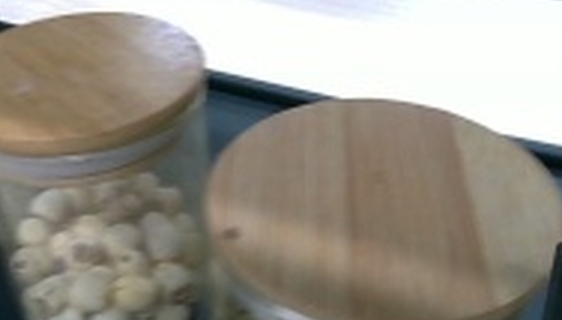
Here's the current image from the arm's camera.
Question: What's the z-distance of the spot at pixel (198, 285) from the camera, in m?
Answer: Its depth is about 0.182 m.

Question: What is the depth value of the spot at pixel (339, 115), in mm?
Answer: About 154 mm from the camera.

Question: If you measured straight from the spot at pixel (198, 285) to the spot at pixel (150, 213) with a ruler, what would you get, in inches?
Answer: About 1.4 in apart.

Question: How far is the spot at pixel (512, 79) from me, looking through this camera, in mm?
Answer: I'd say 346 mm.

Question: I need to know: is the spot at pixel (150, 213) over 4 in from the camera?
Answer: Yes

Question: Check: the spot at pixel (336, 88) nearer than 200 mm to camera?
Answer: No

